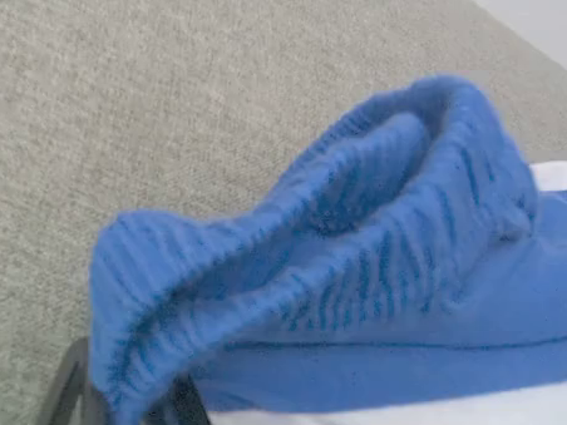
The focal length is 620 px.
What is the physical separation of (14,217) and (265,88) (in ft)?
0.287

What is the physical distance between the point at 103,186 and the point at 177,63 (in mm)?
48

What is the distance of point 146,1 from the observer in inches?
6.67

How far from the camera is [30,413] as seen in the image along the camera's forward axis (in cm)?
9.7

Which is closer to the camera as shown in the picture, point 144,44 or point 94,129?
point 94,129

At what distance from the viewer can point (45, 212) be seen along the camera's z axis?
0.385ft

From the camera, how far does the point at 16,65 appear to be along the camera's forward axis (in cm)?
13.2

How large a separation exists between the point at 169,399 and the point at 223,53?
0.385 feet

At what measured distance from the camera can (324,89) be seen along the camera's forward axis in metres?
0.195

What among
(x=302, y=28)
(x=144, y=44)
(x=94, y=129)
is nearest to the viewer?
(x=94, y=129)

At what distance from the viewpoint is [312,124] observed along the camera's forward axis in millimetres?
183

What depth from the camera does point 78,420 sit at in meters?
0.076

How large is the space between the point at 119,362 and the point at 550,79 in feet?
0.936

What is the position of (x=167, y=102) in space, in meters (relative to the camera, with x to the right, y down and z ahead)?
(-0.028, -0.027, 0.153)

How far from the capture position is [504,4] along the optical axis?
0.539 metres

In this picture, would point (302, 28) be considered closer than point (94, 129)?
No

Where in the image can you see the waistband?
(348, 193)

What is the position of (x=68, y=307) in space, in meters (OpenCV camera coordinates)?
(-0.040, 0.018, 0.110)
